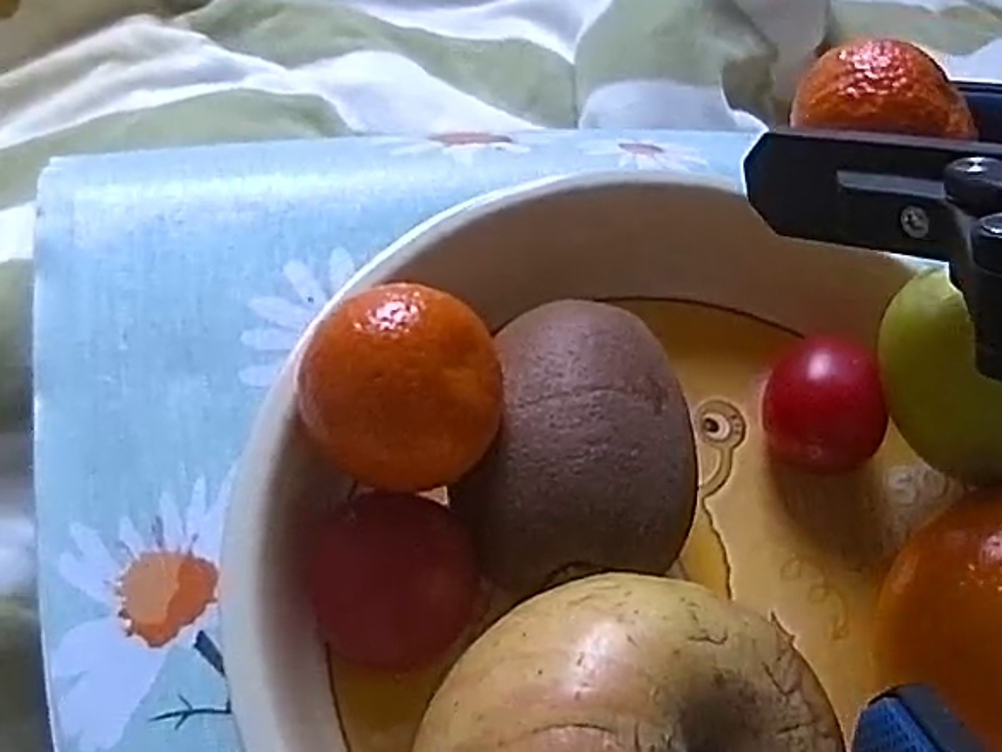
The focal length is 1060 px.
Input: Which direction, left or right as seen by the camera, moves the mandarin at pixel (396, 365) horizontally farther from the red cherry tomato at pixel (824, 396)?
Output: Left
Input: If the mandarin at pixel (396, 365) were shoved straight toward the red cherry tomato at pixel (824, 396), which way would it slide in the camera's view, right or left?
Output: Right
